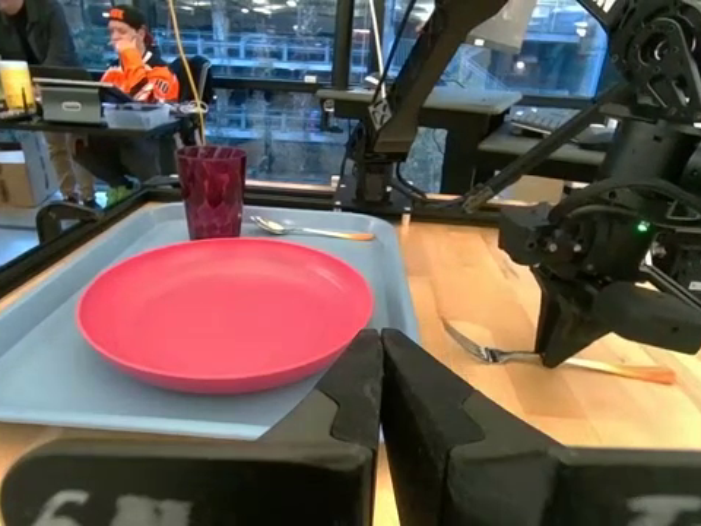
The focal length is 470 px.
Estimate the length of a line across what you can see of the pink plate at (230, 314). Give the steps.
Physical span ≈ 24.8 cm
Opposite edges: (78, 315), (370, 315)
Span in pixels = 370 - 78 = 292 px
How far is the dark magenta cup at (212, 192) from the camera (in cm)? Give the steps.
Physical span ≈ 7.5 cm
Opposite edges: (183, 192), (243, 192)
Span in pixels = 243 - 183 = 60 px
Depth = focal length · physical span / span in pixels = 470 · 7.5 / 60 = 58.8 cm
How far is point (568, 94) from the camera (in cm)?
329.7
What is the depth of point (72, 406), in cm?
33.6
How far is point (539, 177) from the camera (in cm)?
104.7
